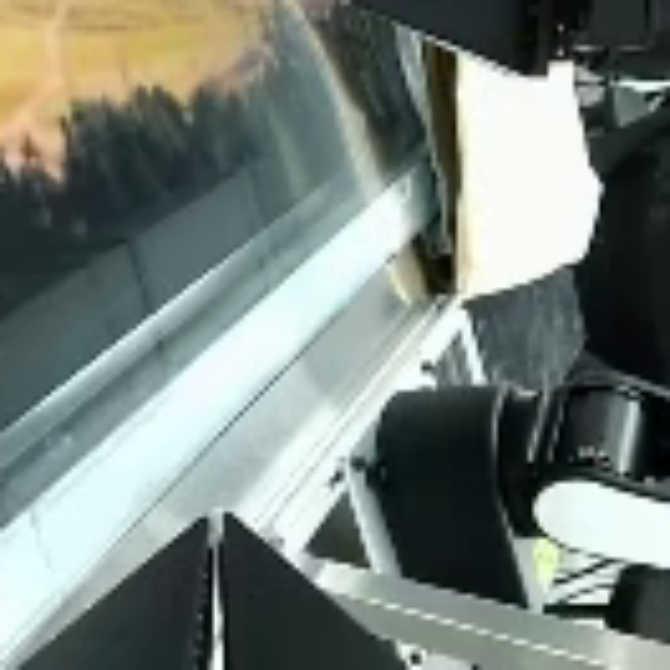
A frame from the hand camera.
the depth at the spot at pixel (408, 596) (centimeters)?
The depth is 51.0 cm.
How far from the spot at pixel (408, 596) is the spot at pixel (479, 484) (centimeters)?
It comes to 15.9 cm.
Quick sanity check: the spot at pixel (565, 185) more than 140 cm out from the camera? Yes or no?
No.
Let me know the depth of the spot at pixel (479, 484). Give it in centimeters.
It's roughly 66.0 cm from the lens.
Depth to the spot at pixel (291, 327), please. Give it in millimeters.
That's 664 mm.
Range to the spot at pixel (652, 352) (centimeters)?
Estimated at 164.4 cm.
